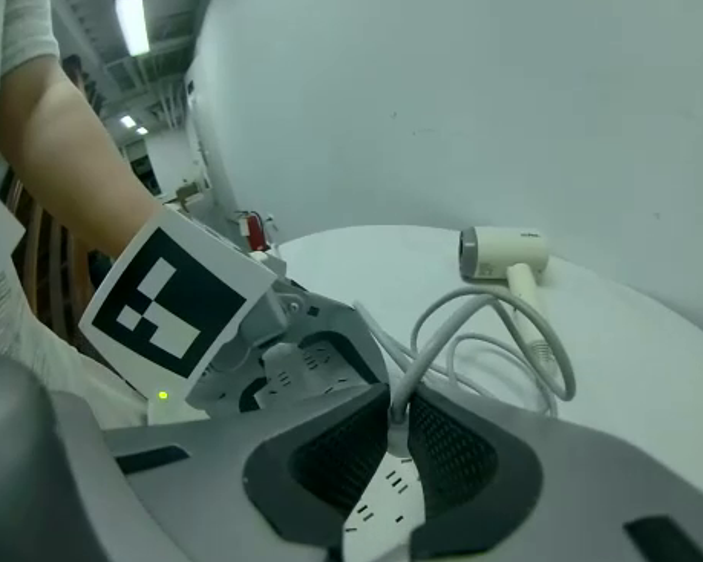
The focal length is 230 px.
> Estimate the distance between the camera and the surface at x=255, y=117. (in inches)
39.3 in.
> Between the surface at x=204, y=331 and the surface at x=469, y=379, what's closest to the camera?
The surface at x=204, y=331.
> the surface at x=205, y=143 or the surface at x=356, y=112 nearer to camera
The surface at x=356, y=112.
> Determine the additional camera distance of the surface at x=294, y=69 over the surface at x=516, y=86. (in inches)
15.0 in.
